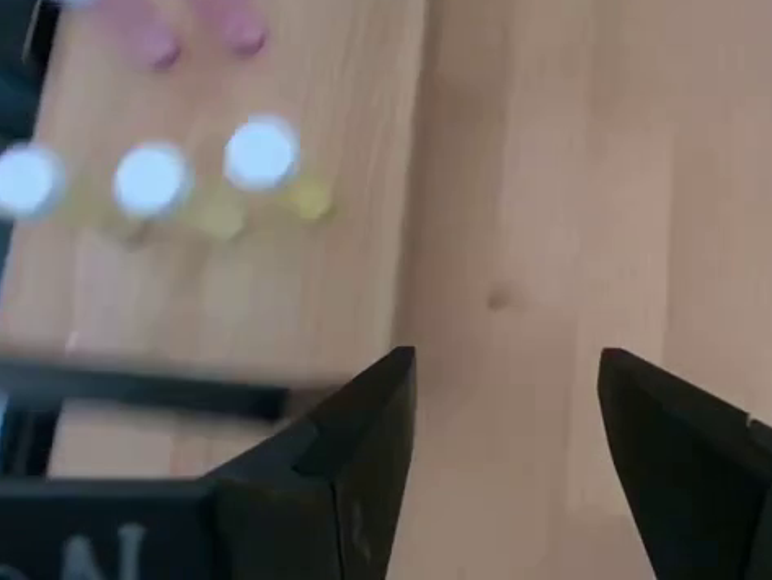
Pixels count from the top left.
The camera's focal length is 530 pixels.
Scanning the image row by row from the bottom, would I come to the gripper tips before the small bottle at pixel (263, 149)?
Yes.
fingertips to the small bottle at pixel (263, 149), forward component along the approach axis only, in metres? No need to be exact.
0.11 metres.
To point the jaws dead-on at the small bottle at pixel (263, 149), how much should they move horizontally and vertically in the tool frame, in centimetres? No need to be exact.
Left 8 centimetres; up 3 centimetres.
